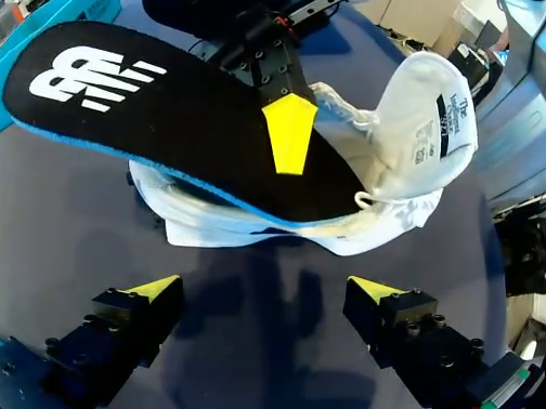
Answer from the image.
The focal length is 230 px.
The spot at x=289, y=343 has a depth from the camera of 17.7 cm.
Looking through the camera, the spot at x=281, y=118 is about 10.5 cm away.
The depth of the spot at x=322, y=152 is 14.0 cm.
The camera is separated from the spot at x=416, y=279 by 20.8 cm.
